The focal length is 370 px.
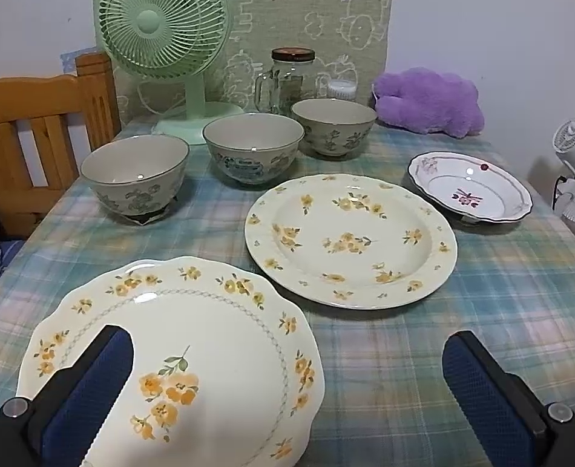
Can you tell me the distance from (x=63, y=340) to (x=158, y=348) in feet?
0.253

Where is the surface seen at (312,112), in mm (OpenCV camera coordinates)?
(38, -188, 557)

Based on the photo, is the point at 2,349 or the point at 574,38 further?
the point at 574,38

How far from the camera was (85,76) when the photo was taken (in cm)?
62.6

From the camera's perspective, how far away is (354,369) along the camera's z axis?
265mm

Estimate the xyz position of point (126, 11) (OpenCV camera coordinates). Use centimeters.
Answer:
(-22.5, -30.7, 41.6)

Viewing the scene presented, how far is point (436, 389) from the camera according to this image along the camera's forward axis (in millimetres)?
248

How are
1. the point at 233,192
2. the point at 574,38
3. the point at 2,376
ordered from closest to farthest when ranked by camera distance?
1. the point at 2,376
2. the point at 233,192
3. the point at 574,38

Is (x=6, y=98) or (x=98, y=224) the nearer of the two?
(x=98, y=224)

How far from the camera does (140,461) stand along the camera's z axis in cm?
18.9

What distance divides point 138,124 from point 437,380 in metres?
0.654

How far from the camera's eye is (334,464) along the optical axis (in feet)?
0.670

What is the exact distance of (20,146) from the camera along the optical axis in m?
0.745

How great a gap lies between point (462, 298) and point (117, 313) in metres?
0.308

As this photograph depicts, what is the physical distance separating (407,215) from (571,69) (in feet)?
2.304

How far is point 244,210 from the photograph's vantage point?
0.429 meters

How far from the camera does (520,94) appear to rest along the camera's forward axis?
685mm

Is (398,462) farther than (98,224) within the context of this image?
No

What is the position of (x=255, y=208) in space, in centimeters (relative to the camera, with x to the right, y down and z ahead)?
(-3.2, -2.5, 37.3)

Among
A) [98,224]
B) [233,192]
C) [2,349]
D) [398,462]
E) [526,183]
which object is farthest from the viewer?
[526,183]

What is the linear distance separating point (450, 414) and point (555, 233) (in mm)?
329

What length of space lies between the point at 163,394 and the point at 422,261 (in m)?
0.248

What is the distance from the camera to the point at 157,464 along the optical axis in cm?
18.9
